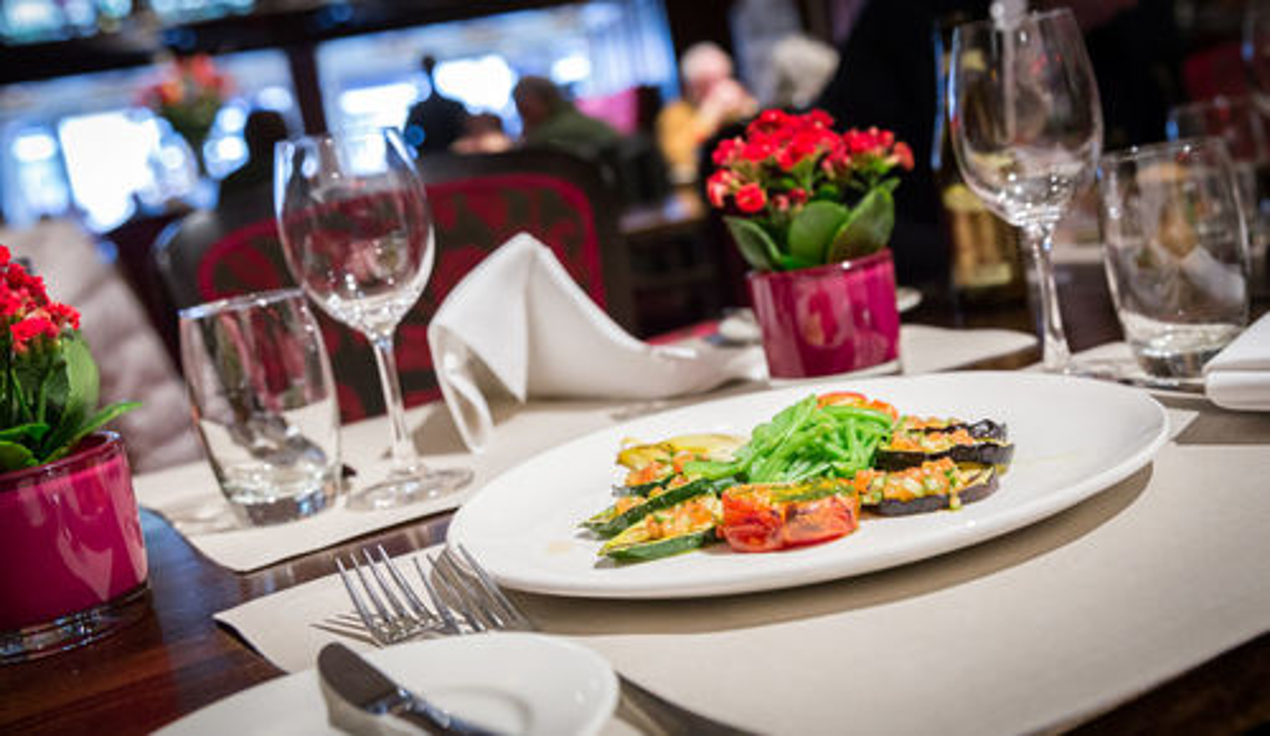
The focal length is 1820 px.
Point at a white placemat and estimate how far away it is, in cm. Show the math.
Location: (448, 447)
Opposite edges: (173, 524), (1035, 341)
Size in the image = sqrt((1035 - 173)**2 + (524 - 341)**2) = 881 px
True size ~ 50.2 cm
Depth = focal length * true size / size in the image = 1820 * 50.2 / 881 = 103.7 cm
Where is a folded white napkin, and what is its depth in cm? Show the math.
Location: (554, 343)
Opposite edges: (430, 326), (763, 374)
Size in the image = sqrt((763 - 430)**2 + (374 - 326)**2) = 336 px
True size ~ 19.5 cm
Depth = focal length * true size / size in the image = 1820 * 19.5 / 336 = 105.6 cm
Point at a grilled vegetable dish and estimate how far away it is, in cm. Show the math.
Location: (796, 478)
Opposite edges: (582, 524), (1009, 442)
Size in the image = sqrt((1009 - 582)**2 + (524 - 442)**2) = 435 px
True size ~ 17.8 cm
Depth = focal length * true size / size in the image = 1820 * 17.8 / 435 = 74.5 cm
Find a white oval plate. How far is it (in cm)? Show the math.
Location: (1029, 493)
Opposite edges: (450, 539), (1167, 427)
Size in the image = sqrt((1167 - 450)**2 + (539 - 427)**2) = 726 px
True size ~ 30.6 cm
Depth = focal length * true size / size in the image = 1820 * 30.6 / 726 = 76.7 cm
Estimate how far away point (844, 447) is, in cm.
76.0
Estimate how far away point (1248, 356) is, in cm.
78.2
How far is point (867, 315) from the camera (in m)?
0.999
